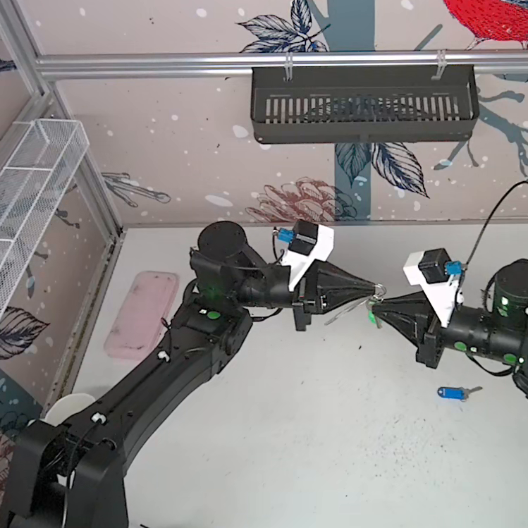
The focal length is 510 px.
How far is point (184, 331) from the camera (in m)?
0.597
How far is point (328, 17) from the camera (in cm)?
93.6
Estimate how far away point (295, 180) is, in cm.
121.4
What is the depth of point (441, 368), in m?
0.650
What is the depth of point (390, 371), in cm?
99.4
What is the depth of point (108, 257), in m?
1.264
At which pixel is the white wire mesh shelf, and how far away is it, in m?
(1, 235), 0.804 m
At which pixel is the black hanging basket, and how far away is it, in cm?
(368, 104), 108.8 cm
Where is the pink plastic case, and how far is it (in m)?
(139, 319), 1.070 m
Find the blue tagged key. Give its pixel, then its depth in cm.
(459, 394), 95.0 cm
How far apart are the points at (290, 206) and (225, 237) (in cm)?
67.4
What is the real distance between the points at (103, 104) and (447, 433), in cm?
92.5
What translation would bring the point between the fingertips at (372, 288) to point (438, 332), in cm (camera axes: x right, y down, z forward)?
7.4, 5.0, -6.0
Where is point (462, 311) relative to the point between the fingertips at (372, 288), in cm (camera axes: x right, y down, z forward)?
10.6, 2.7, -4.4
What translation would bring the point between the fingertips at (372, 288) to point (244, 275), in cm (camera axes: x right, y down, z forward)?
-16.0, -1.7, -3.9
